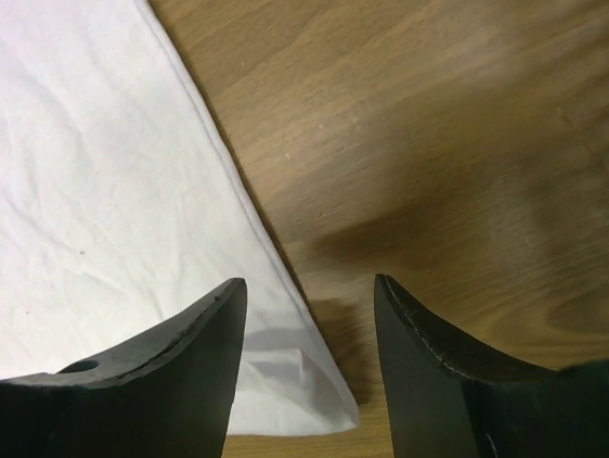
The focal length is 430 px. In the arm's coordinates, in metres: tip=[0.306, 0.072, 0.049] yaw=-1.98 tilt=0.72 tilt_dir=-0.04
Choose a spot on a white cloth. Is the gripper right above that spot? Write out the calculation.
White cloth: at (116, 214)
Going straight down, the gripper lands at: (329, 267)
Offset right in the image: about -0.100 m
Offset up in the image: about 0.018 m
Image right, in the arm's axes = (cos(yaw), sin(yaw)) = (cos(-1.98), sin(-1.98)) = (-0.398, -0.917)
Image up, in the arm's axes = (-sin(yaw), cos(yaw)) = (0.917, -0.398)
Move = offset right * image right + offset up * image up = -0.100 * (-0.398, -0.917) + 0.018 * (0.917, -0.398) = (0.056, 0.085) m
Target = tip + move = (0.306, 0.072) + (0.056, 0.085) = (0.362, 0.157) m
Length of the move = sqrt(0.056^2 + 0.085^2) = 0.102 m
Lined up (within 0.02 m)? 0.102 >= 0.02, so no
